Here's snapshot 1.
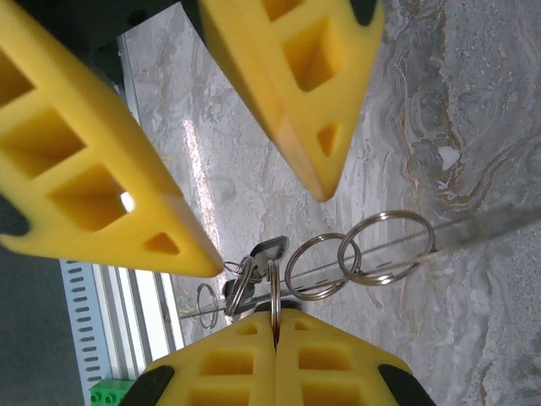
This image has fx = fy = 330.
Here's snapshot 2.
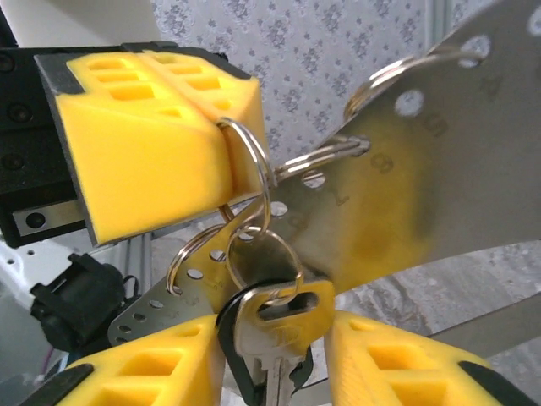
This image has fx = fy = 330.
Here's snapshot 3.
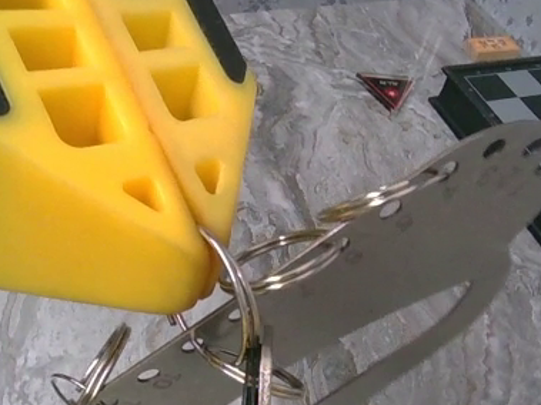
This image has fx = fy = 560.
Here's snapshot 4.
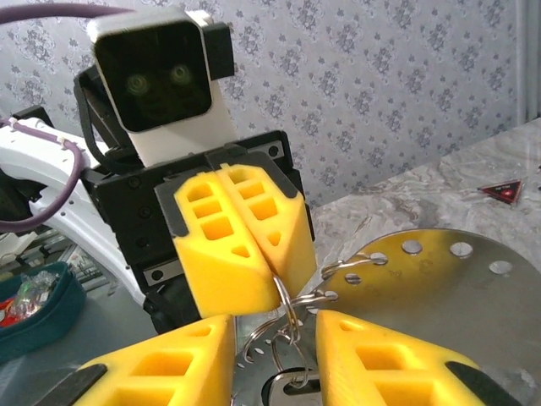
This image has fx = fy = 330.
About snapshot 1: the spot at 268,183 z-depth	330 millimeters
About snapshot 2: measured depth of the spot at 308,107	709 millimeters
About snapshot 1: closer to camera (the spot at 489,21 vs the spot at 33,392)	the spot at 489,21
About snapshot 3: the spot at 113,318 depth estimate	398 millimeters
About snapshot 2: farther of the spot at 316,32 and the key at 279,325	the spot at 316,32
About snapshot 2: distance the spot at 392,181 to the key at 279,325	46 millimeters
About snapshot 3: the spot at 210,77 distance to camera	97 millimeters
